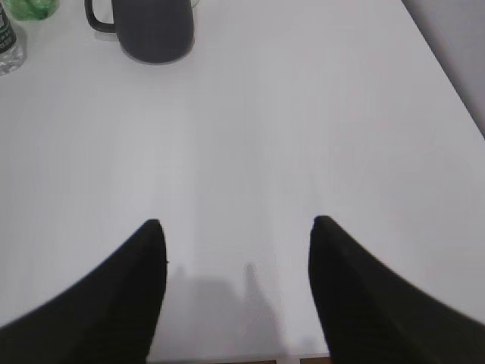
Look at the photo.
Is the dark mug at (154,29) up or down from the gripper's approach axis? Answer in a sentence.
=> In gripper coordinates, the vertical direction toward the dark mug at (154,29) is up.
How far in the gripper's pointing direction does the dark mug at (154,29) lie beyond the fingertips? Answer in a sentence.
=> In the pointing direction, the distance still to close between the jaws and the dark mug at (154,29) is 31.2 cm.
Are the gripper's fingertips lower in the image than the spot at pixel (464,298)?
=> No.
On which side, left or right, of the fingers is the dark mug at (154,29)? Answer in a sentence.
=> To line up with the dark mug at (154,29), the gripper must shift left.
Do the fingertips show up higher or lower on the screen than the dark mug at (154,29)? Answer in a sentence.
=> The fingertips are lower in the image.
